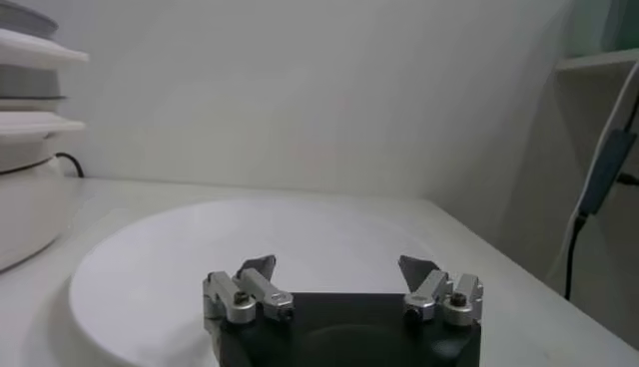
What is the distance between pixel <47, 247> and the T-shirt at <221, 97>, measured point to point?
No T-shirt in view, so I can't say.
